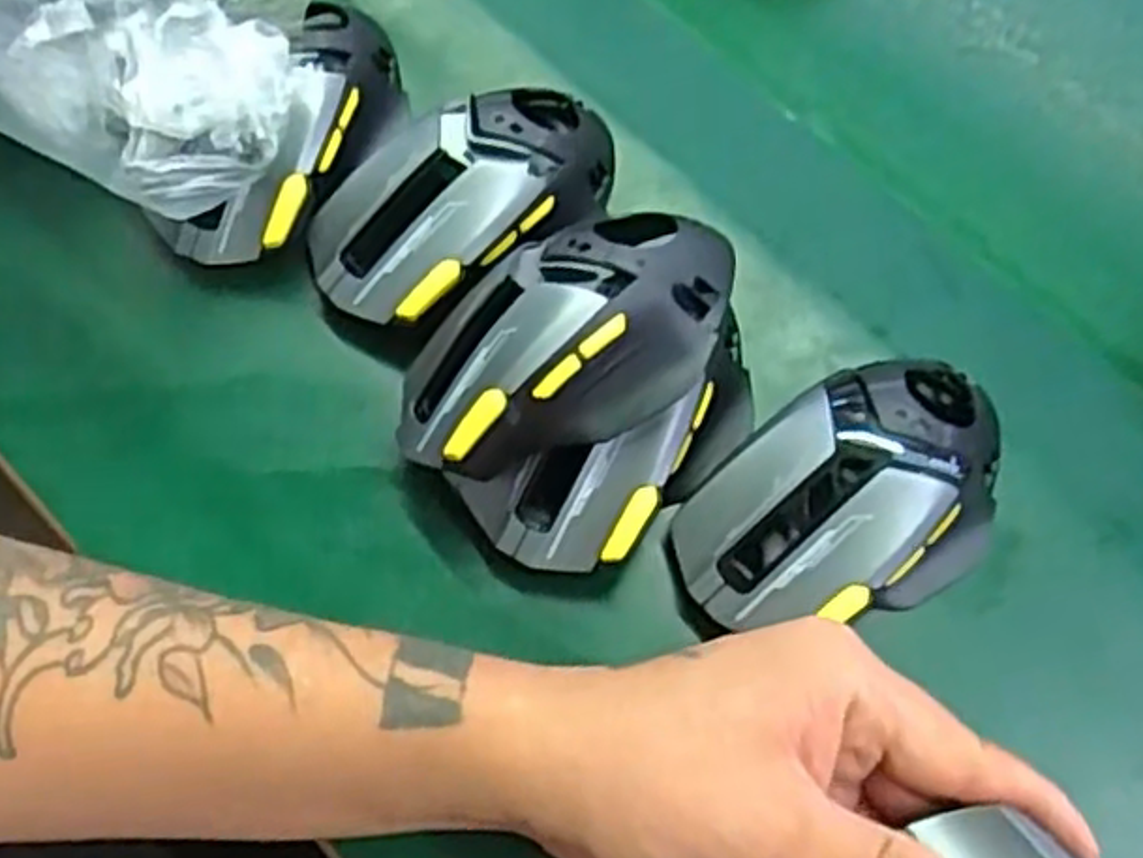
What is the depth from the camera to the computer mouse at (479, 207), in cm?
40.9
